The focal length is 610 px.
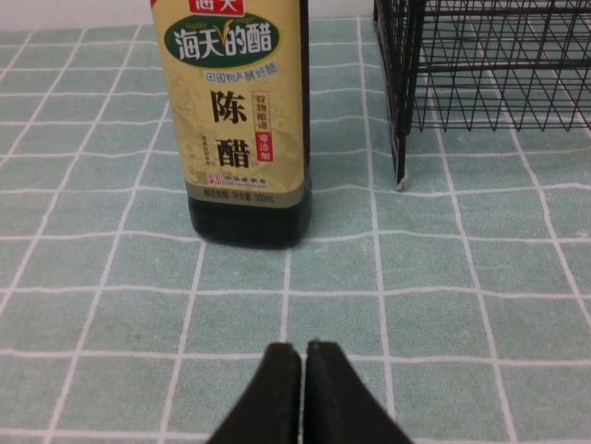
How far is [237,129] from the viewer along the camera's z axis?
279 mm

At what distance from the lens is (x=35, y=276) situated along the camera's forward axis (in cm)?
32.0

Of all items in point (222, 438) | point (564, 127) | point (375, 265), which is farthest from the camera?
point (564, 127)

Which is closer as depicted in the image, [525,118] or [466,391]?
[466,391]

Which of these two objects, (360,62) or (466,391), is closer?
(466,391)

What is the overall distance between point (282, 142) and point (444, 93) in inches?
8.21

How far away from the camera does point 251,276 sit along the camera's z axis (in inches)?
12.41

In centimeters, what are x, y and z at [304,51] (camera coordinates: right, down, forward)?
(0.4, -7.4, 26.8)

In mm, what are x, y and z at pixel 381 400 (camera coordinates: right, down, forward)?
(36, 75, 258)

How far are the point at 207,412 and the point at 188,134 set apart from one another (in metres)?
0.12

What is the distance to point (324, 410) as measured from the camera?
8.9 cm

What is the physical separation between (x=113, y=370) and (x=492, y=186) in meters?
0.23

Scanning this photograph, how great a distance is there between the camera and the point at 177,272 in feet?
1.05

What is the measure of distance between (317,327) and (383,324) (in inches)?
1.23

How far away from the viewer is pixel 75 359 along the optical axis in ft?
0.91

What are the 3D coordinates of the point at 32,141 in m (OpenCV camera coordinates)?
(-0.180, -0.055, 0.421)

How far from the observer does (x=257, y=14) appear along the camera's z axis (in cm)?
24.1

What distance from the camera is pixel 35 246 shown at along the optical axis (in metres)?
0.34

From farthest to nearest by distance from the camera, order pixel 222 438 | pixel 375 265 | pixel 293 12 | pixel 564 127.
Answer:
pixel 564 127
pixel 375 265
pixel 293 12
pixel 222 438

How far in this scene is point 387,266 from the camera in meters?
0.32

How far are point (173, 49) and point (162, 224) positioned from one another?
121 mm

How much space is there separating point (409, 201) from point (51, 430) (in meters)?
0.22
